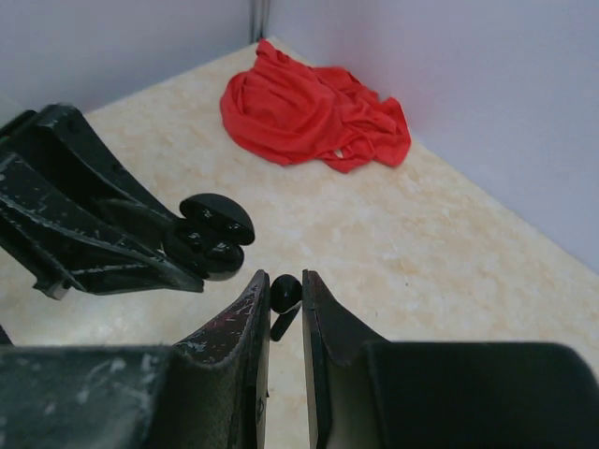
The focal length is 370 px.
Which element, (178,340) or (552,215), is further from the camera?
(552,215)

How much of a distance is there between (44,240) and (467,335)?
514 mm

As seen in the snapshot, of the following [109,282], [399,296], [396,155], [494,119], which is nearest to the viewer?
[109,282]

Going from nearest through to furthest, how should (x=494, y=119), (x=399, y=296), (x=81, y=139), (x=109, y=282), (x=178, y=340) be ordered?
1. (x=81, y=139)
2. (x=109, y=282)
3. (x=178, y=340)
4. (x=399, y=296)
5. (x=494, y=119)

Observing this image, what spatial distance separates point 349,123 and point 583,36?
0.35 metres

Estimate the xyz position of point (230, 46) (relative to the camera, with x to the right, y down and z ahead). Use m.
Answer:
(-0.159, -0.419, 0.842)

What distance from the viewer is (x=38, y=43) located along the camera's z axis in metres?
0.56

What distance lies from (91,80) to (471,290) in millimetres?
741

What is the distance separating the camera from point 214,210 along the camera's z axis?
0.20 metres

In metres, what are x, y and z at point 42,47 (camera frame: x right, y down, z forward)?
(-0.402, -0.282, 0.567)

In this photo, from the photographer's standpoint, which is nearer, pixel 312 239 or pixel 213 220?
pixel 213 220

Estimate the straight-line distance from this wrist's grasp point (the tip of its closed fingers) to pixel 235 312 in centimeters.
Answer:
5.3

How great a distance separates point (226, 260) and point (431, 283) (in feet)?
1.39

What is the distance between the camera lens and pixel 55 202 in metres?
0.19

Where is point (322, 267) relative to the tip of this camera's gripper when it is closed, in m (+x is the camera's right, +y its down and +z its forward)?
(0.037, 0.038, 0.392)

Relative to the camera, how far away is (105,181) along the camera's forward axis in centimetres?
21.1

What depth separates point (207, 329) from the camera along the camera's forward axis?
8.7cm

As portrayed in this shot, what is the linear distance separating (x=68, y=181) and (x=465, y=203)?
0.61 metres

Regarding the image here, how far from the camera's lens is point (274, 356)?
1.518 feet

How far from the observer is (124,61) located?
679 millimetres

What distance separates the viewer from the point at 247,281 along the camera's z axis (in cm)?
51.2

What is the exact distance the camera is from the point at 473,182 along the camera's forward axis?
2.235 ft

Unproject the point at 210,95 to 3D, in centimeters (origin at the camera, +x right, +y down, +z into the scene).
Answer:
(-17.2, -25.4, 70.4)

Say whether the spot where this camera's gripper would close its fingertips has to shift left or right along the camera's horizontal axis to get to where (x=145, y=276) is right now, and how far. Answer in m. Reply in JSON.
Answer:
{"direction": "left", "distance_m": 0.089}

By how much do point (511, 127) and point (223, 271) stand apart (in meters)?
0.57

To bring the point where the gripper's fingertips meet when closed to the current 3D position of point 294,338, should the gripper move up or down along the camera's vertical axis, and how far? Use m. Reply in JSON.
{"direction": "down", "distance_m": 0.124}
